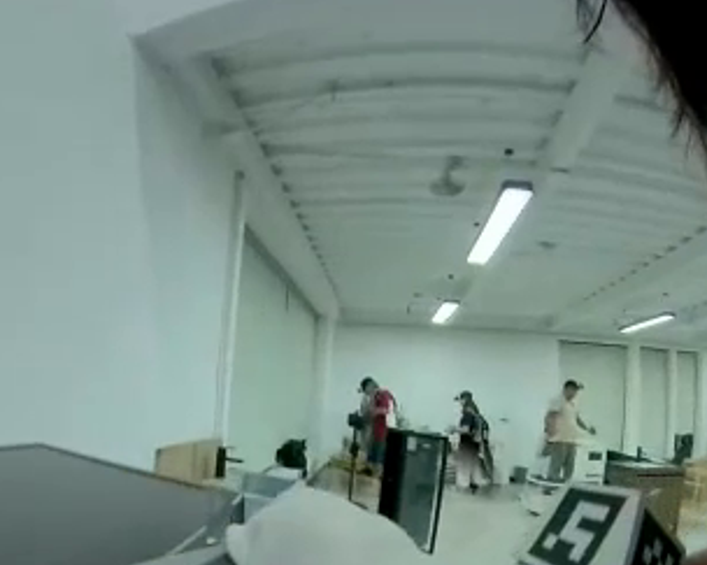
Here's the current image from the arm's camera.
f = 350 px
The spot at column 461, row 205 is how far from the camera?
I'd estimate 298.8 cm.
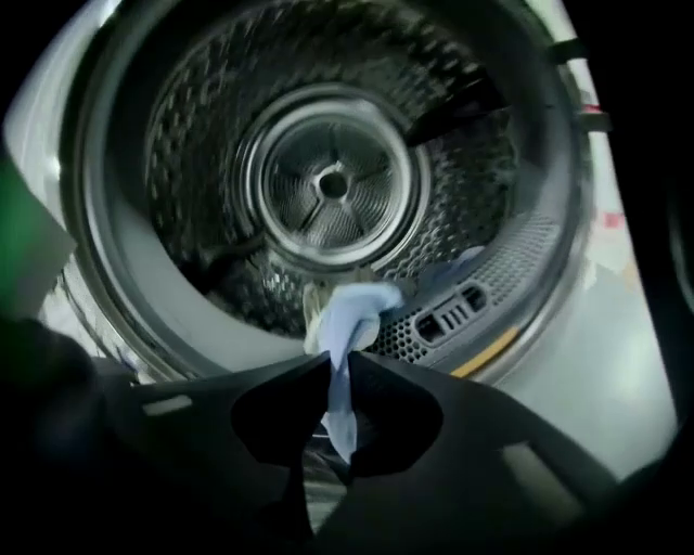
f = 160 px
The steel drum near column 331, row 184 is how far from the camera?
I'd estimate 45.3 cm.
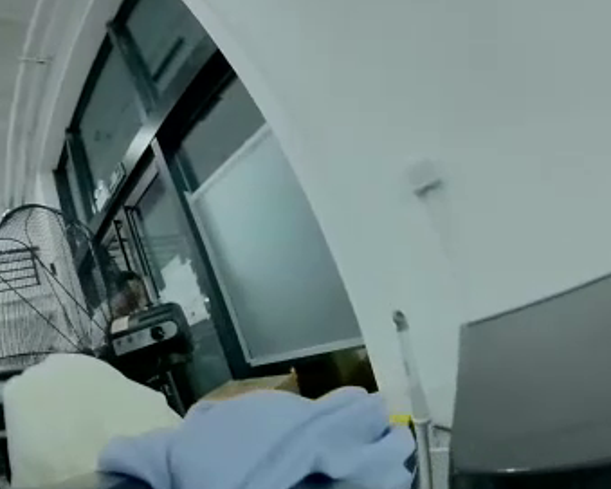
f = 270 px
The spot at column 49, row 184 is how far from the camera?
I'd estimate 319.2 cm.
